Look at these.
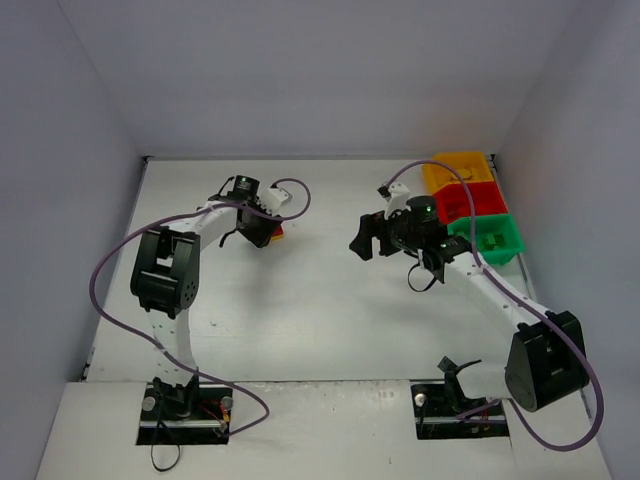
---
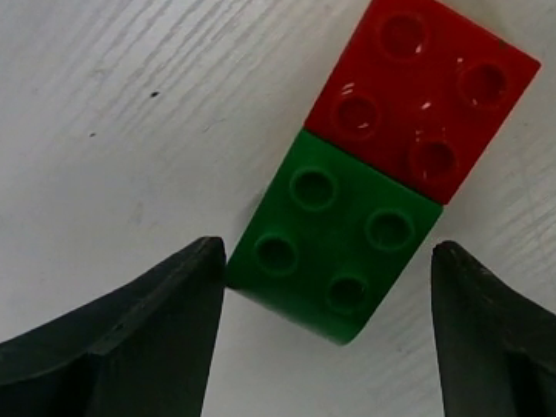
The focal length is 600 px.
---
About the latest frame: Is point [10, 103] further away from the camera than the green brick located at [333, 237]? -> Yes.
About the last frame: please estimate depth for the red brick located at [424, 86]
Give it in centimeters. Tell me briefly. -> 10.2 cm or so.
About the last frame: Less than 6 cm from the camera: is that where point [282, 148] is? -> No.
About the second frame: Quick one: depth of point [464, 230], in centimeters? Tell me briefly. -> Approximately 15.0 cm.
